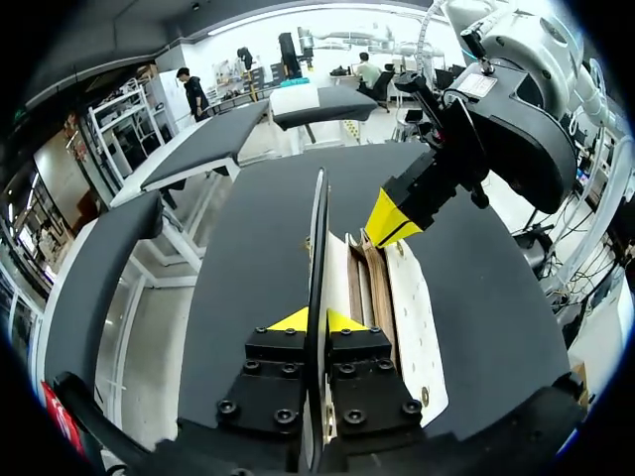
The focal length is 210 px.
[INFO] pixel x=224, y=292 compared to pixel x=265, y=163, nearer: pixel x=224, y=292
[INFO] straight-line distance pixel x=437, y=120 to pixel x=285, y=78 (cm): 494
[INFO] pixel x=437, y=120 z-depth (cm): 10
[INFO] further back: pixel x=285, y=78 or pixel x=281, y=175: pixel x=285, y=78
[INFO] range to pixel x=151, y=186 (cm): 96
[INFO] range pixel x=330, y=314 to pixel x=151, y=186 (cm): 137
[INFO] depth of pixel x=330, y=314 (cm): 11
